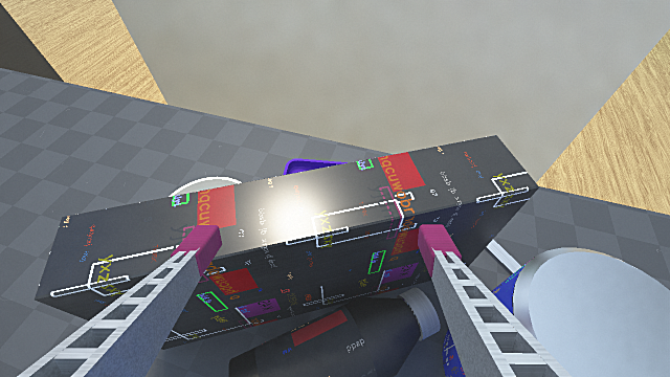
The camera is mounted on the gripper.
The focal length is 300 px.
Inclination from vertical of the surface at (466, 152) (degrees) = 90
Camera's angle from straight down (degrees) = 37
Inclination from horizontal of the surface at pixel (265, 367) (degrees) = 19
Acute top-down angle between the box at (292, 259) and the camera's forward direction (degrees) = 76
